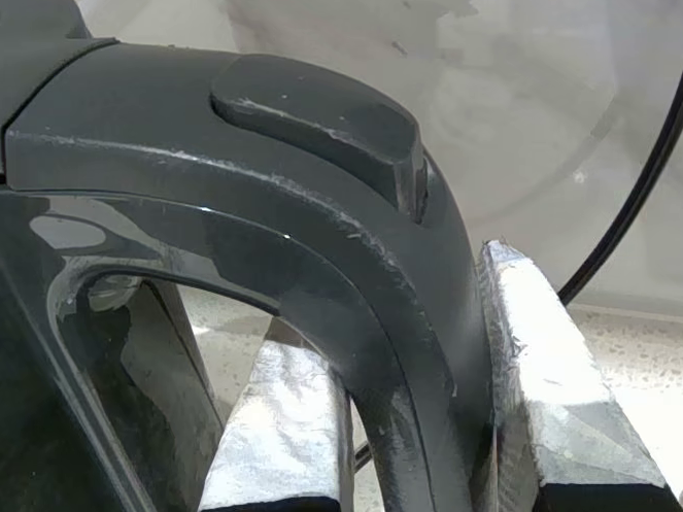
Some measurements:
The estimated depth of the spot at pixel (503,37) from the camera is 11 inches.
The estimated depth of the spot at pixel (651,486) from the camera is 3 inches.
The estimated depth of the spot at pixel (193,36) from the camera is 12 inches.
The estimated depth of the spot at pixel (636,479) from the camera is 3 inches.
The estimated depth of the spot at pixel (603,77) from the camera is 11 inches.
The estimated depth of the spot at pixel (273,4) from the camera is 11 inches.
